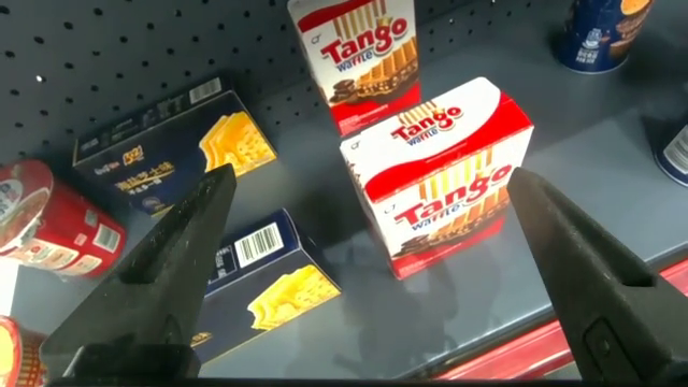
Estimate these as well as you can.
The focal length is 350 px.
Could you work out the distance between the red-and-white wafer box seen at (446, 171) and the spot at pixel (73, 276)? No need to be exact. 397 mm.
Estimate the camera's range to the red-and-white wafer box seen at (446, 171). No need to be exact. 188 mm.
Given the spot at pixel (500, 258) and the spot at pixel (73, 276), return the one closer to the camera. The spot at pixel (500, 258).
Compute the depth of the spot at pixel (114, 176) in camera coordinates. No need to be exact. 337 mm.
What distance separates the spot at pixel (267, 226) from the camera? No need to be exact. 231 mm.
How far back from the lens is the spot at pixel (506, 304)? No need to be exact. 275 mm.
